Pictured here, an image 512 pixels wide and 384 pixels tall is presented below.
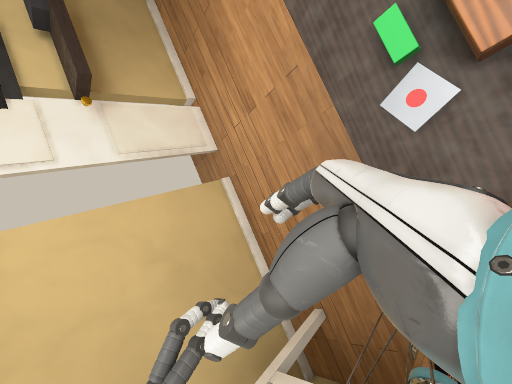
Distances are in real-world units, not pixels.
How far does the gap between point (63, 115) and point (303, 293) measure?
6.508ft

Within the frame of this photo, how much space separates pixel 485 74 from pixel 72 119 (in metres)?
2.02

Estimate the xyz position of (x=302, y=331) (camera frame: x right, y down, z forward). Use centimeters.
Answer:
(34.2, 102.7, 160.5)

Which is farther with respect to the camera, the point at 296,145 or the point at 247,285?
the point at 247,285

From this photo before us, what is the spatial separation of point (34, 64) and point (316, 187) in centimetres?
223.9

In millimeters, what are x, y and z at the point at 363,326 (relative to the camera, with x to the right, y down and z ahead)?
(772, 966, 1565)

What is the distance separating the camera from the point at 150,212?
163.4 cm

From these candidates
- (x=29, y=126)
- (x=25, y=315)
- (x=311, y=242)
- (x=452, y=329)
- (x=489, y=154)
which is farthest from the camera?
(x=29, y=126)

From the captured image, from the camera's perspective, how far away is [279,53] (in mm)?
1523

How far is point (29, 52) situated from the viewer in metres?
1.49

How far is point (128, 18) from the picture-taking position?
2.12m

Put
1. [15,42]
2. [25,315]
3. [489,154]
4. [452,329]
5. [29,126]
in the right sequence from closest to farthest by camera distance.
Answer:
[452,329] → [489,154] → [25,315] → [29,126] → [15,42]

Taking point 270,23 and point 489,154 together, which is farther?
point 270,23

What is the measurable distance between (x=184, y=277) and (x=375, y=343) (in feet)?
4.73

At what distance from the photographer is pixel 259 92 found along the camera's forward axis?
67.48 inches

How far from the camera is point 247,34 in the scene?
1667 mm

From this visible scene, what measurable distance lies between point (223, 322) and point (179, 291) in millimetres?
1685

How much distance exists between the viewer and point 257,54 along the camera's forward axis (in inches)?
64.84

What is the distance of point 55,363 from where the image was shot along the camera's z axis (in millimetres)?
1100

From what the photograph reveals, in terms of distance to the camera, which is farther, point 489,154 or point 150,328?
point 150,328

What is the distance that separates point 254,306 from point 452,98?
0.55 metres

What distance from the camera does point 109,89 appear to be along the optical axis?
69.18 inches

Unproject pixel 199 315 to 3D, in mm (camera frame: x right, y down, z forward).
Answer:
(-60, 132, 233)
